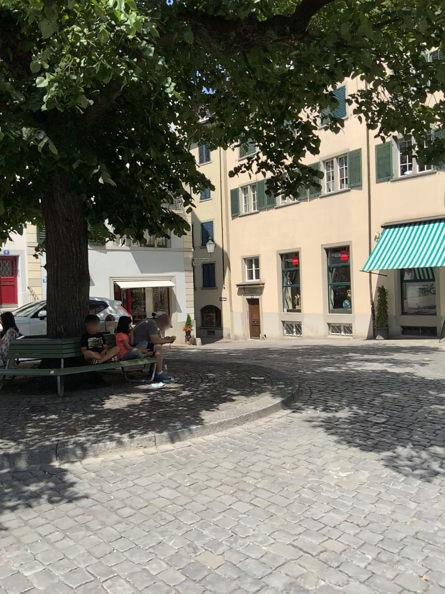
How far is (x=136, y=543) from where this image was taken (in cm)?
282

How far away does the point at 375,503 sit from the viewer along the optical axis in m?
3.23

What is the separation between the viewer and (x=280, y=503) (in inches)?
128

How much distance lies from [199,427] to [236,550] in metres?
2.18

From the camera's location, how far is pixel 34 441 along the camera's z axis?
14.9 feet

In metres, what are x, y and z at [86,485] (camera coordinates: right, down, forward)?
(-1.01, 1.39, 3.62)

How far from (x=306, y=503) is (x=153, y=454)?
1.44m

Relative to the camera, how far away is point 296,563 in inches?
103

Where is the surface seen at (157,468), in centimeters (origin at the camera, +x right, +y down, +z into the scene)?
(-51, 135, 385)

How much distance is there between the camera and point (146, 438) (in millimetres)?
4543

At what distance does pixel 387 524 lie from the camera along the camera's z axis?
9.80ft

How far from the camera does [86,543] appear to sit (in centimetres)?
283

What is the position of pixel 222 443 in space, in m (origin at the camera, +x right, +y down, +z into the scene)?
(-0.01, 1.31, 4.39)

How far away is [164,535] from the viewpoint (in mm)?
2885
